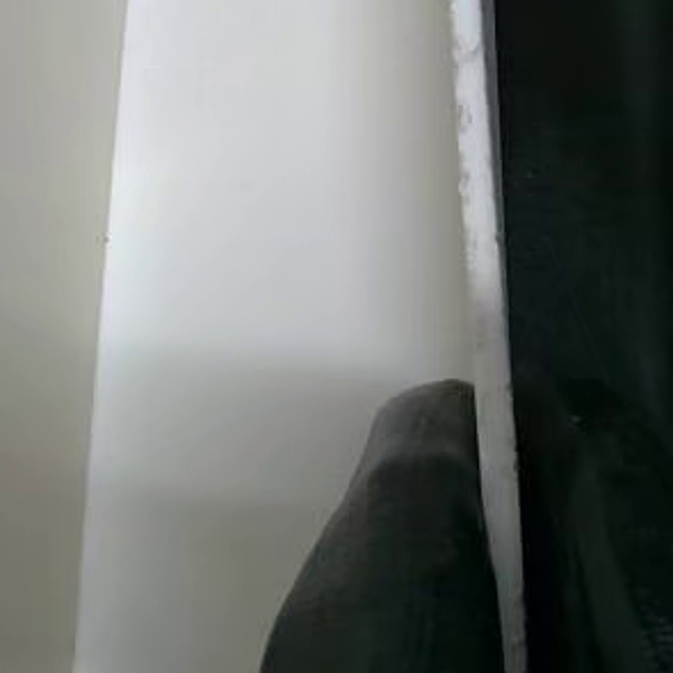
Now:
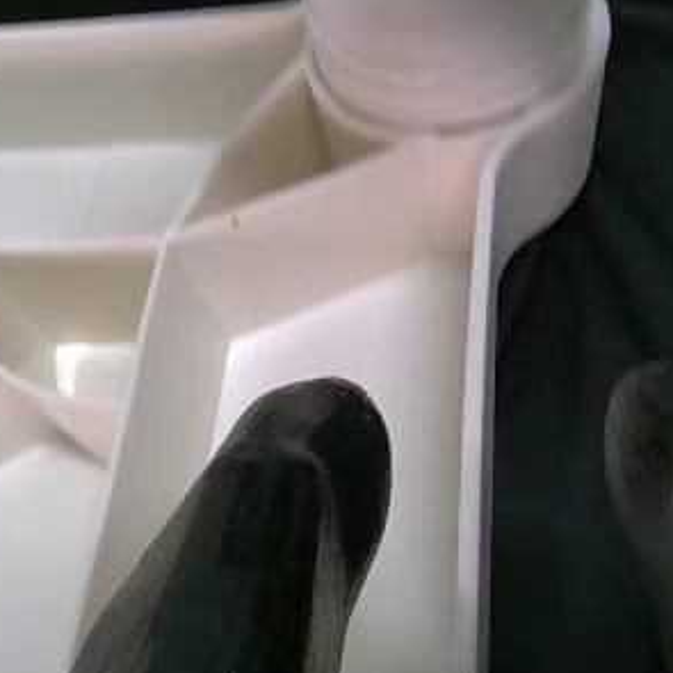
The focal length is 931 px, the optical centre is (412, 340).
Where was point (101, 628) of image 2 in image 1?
on the gripper
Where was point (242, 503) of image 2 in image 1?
on the gripper
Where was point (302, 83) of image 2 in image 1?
out of view
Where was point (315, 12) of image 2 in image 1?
out of view
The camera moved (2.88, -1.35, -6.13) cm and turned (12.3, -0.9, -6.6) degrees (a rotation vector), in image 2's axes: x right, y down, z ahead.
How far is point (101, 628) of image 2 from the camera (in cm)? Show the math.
In image 1: it moves with the camera, so can't triangulate
Depth by eye ≈ 6.7 cm
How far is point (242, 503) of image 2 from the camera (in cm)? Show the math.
In image 1: it moves with the camera, so can't triangulate
Depth by eye ≈ 7.1 cm
